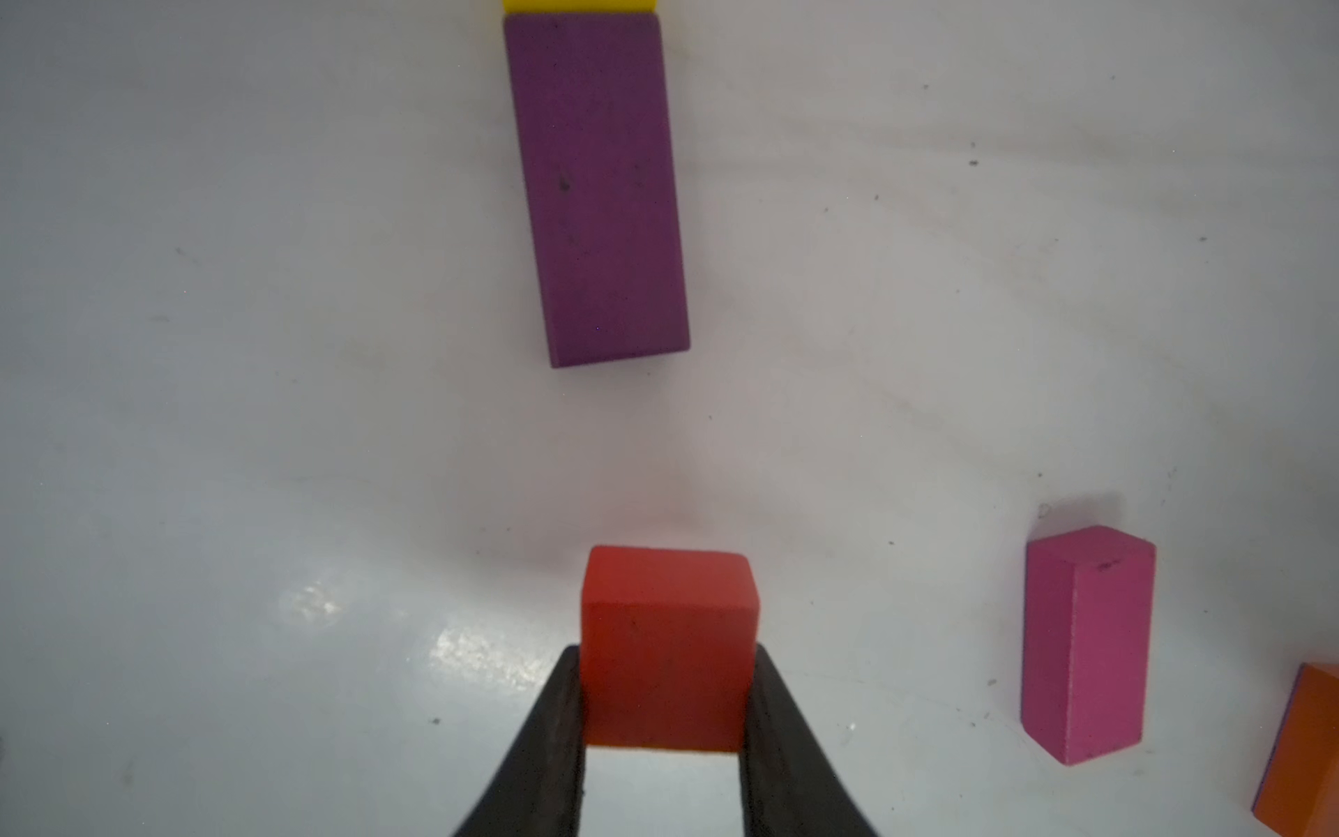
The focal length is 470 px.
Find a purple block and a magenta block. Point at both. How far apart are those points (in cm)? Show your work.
Purple block: at (599, 187), depth ≈ 8.8 cm
Magenta block: at (1088, 646), depth ≈ 12.8 cm
Difference across the image ≈ 16.2 cm
Depth difference = 12.8 - 8.8 = 4.0 cm
Straight-line distance = √(difference across the image² + depth difference²) = √(16.2² + 4.0²) = 16.7 cm
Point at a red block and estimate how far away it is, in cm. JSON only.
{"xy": [669, 639], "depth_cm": 7.7}
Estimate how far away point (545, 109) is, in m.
0.085
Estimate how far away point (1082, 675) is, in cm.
12.9
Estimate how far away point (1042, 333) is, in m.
0.127
